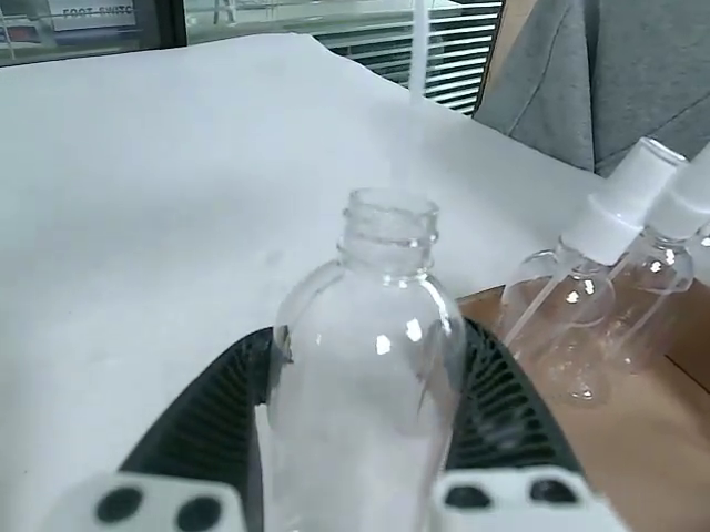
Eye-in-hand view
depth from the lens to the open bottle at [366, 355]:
11 centimetres
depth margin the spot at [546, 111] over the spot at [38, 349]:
25 centimetres
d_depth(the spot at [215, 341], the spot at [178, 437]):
18 centimetres
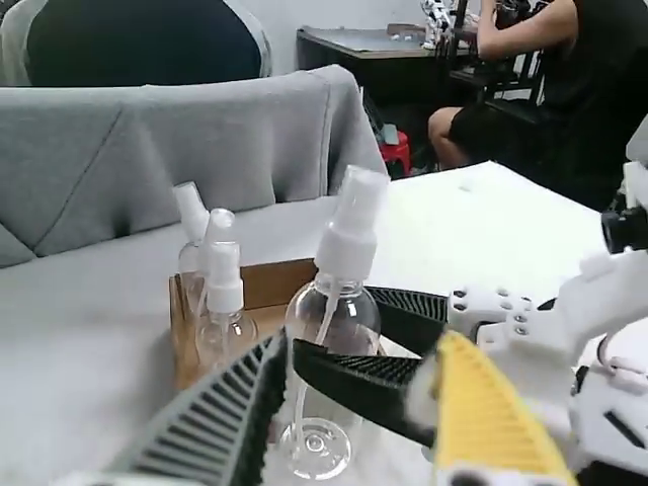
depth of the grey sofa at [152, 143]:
52 centimetres
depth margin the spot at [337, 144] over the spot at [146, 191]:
12 centimetres
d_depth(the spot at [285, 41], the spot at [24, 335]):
169 centimetres
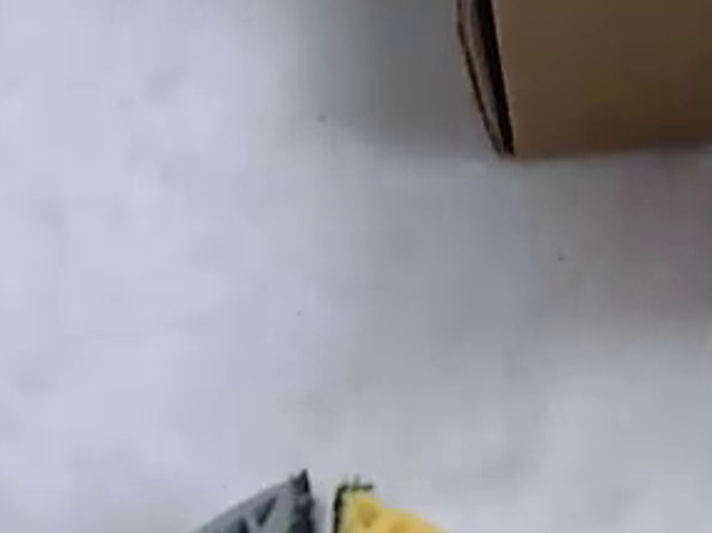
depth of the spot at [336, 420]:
18 centimetres
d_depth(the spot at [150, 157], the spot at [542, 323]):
3 centimetres
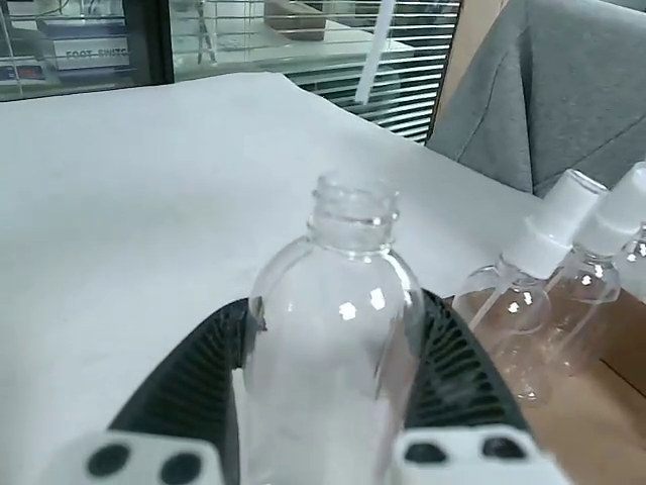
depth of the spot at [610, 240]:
21 centimetres
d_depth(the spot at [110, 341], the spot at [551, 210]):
10 centimetres
